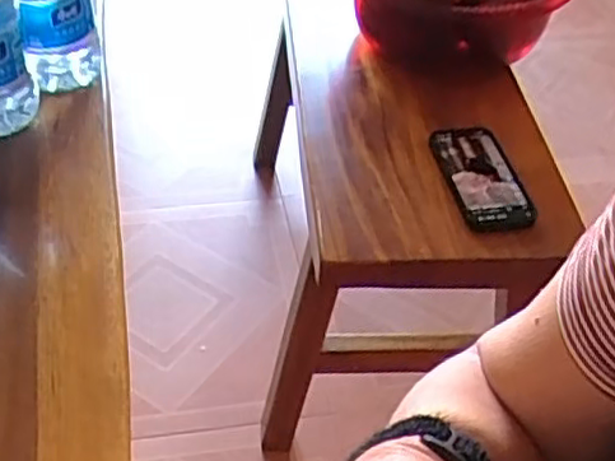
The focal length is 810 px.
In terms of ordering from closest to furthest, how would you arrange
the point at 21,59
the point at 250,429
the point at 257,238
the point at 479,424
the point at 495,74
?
the point at 479,424 → the point at 21,59 → the point at 495,74 → the point at 250,429 → the point at 257,238

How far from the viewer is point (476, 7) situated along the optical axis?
41.40 inches

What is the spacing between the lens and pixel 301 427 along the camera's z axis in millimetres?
1215

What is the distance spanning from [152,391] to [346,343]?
1.143 ft

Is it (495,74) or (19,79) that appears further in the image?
(495,74)

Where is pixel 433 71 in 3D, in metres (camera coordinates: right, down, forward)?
(0.169, -0.213, 1.092)

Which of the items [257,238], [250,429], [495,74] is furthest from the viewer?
[257,238]

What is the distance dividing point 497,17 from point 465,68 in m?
0.076

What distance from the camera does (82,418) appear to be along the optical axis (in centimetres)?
37.9

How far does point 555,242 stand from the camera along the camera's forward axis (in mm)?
874

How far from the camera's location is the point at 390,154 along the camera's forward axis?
1.002 m

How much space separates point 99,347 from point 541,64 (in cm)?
183.1

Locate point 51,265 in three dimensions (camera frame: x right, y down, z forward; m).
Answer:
(-0.144, 0.020, 0.449)

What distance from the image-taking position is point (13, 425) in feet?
1.233

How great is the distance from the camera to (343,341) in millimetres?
1091

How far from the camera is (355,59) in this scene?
1.152 m

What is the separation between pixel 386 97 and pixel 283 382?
1.380ft

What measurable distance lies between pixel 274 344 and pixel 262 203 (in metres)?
0.389

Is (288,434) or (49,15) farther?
(288,434)

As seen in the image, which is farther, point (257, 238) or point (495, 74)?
point (257, 238)

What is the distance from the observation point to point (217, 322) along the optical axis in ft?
4.489

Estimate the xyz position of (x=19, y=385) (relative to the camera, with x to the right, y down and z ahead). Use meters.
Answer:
(-0.142, 0.077, 0.393)

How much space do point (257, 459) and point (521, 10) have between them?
2.392ft
